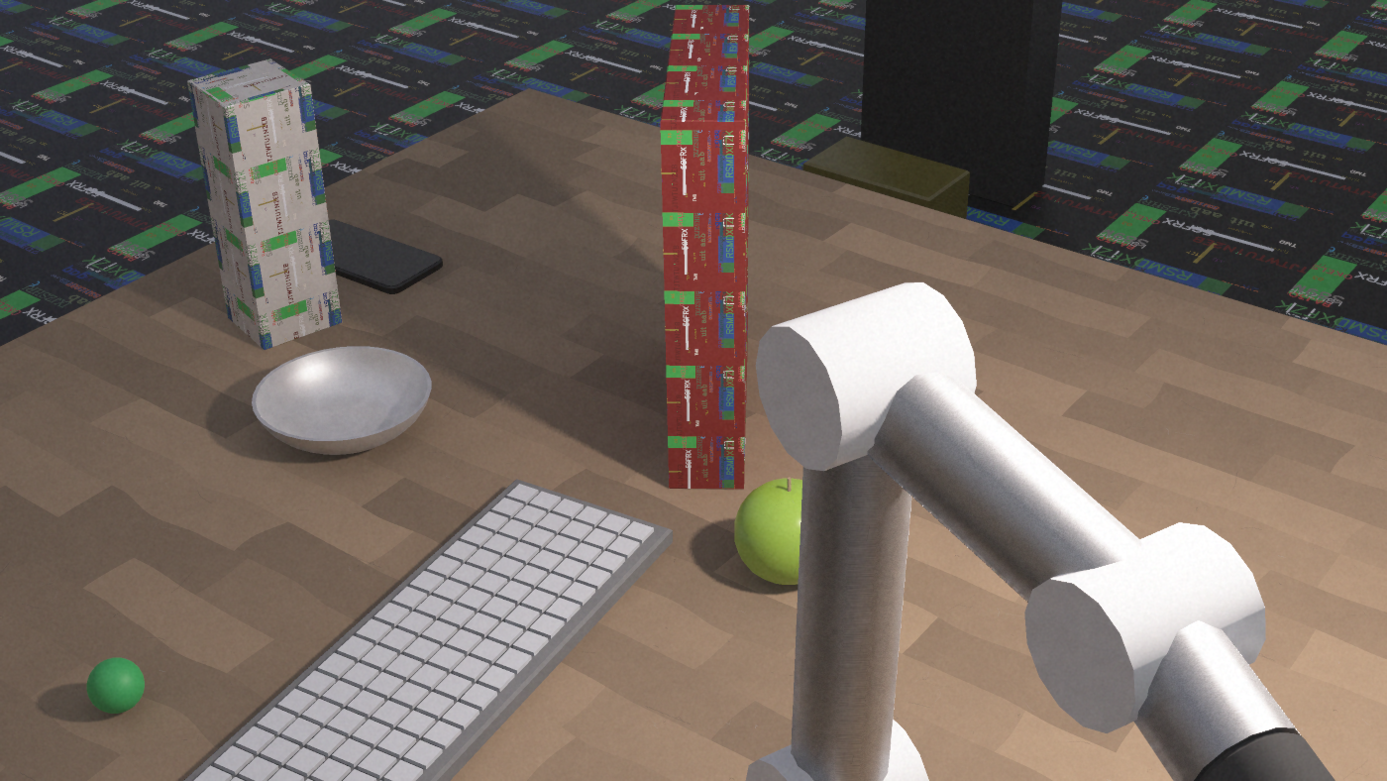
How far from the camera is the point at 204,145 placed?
143.8 centimetres

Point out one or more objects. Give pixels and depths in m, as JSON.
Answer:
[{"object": "bowl", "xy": [342, 398], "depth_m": 1.417}, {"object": "phone", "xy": [378, 259], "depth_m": 1.605}]

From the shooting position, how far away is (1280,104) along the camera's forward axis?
12.656 ft

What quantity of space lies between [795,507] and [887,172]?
1.921 meters

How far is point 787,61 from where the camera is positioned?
4092mm

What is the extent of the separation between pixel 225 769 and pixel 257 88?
0.575m

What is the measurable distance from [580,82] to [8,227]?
1.247 meters

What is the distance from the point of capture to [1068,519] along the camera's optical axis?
70.3cm

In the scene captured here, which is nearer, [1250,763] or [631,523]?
[1250,763]

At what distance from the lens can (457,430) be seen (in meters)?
1.386

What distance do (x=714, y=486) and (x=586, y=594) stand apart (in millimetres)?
165

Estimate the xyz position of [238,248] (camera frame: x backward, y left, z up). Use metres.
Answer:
(-1.456, 0.366, 0.114)

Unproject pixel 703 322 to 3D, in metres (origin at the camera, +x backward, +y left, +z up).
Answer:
(-1.241, -0.007, 0.046)

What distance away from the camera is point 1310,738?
1090 mm

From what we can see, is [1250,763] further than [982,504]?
No

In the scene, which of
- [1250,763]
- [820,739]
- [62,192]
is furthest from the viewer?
[62,192]

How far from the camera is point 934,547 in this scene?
1.254 m

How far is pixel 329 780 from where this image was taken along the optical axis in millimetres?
1047
